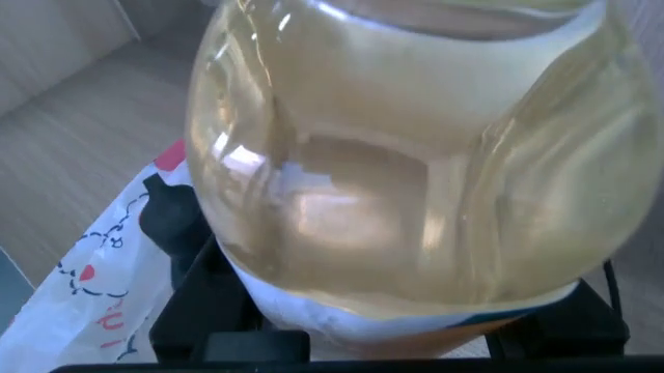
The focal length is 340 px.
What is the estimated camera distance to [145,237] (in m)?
0.20

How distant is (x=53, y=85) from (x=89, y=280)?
1.690 feet

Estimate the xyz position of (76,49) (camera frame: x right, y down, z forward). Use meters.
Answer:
(-0.410, -0.215, 0.534)

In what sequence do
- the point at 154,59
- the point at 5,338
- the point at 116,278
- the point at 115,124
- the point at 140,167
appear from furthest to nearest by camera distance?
the point at 154,59 → the point at 115,124 → the point at 140,167 → the point at 116,278 → the point at 5,338

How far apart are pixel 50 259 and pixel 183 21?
48.5 cm

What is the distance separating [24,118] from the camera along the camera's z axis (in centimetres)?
49.2

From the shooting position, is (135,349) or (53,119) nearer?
(135,349)

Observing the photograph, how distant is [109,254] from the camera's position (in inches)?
7.32

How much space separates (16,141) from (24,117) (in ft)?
0.20

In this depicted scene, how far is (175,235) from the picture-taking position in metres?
0.16

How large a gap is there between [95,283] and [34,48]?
0.52 metres

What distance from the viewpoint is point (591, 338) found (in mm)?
67

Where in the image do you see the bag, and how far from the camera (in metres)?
[100,284], 0.176 metres

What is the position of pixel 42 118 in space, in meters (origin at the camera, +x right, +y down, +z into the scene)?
(-0.423, -0.095, 0.486)

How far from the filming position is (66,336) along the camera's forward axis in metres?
0.17

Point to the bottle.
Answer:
(415, 154)

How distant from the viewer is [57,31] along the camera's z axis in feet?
1.67

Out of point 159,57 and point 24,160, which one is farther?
point 159,57

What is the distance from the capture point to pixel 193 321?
7.1 centimetres
